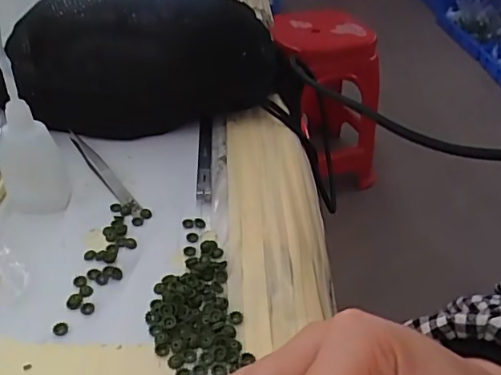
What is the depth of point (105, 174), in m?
0.406
